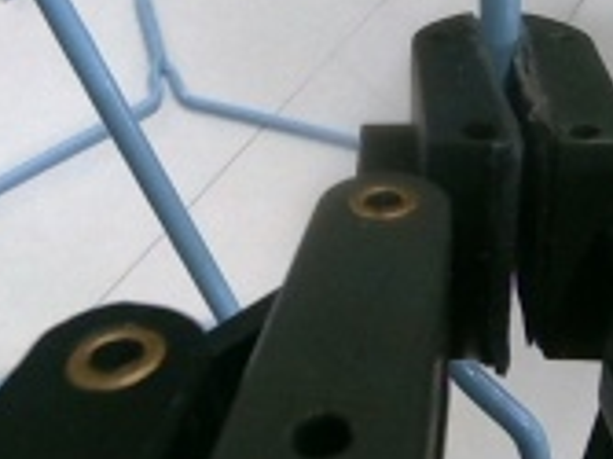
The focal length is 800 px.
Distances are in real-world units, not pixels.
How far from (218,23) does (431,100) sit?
29.2 centimetres

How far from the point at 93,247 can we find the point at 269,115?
95 mm

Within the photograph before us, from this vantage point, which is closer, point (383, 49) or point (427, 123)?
point (427, 123)

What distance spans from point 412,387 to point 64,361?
0.03 m

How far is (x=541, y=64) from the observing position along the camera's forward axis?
0.10 m

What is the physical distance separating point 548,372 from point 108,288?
0.19 metres

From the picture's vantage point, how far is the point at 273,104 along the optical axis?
0.36 metres

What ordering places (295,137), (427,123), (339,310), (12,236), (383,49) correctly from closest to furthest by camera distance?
(339,310), (427,123), (12,236), (295,137), (383,49)

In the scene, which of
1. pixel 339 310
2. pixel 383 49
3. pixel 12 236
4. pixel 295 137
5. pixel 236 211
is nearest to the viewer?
pixel 339 310

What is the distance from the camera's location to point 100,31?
1.136ft

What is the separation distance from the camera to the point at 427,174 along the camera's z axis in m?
0.09

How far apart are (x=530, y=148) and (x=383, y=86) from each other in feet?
1.01

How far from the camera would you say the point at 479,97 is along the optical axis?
0.09 meters

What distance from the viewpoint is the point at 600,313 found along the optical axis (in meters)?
0.09

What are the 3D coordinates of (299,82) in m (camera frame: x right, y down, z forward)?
(-0.003, -0.069, 0.373)

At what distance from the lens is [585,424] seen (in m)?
0.35

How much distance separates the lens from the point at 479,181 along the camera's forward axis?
86 mm

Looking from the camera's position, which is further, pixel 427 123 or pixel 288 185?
pixel 288 185

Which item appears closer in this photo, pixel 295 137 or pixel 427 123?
pixel 427 123

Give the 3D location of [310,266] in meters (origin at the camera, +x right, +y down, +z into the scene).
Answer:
(0.001, 0.003, 0.073)

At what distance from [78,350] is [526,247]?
5.0 cm

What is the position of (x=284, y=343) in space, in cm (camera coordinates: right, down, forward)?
(-0.1, 0.9, 6.4)

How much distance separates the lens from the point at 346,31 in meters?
0.40
